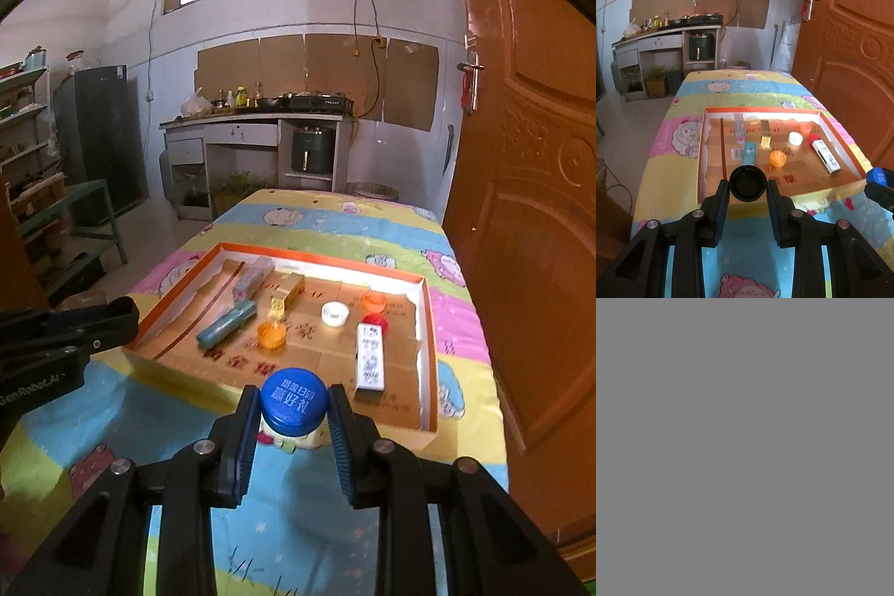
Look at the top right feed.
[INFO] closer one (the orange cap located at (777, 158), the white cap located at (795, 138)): the orange cap
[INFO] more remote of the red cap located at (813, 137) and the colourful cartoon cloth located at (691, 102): the colourful cartoon cloth
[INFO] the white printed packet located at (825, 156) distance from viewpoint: 27.2 cm
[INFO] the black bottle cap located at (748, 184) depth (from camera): 12.6 cm
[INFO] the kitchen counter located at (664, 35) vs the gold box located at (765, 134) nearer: the gold box
